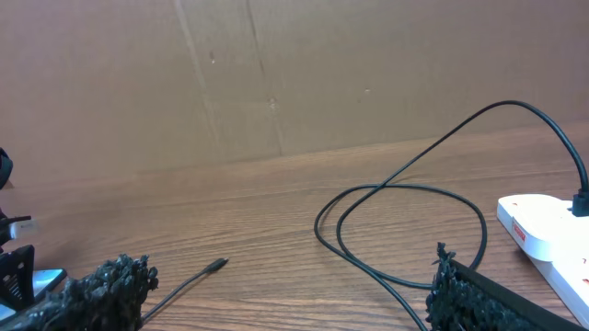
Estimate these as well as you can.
To be in line with the stubby black connector @ (580,211), the fingertips should slide 26.1 cm to the right.
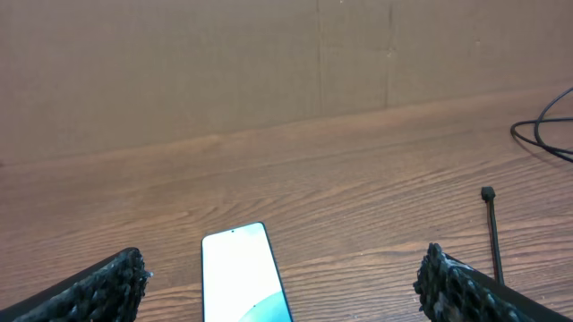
To be in line with the phone @ (243,291), the fingertips should slide 4.0 cm to the left.
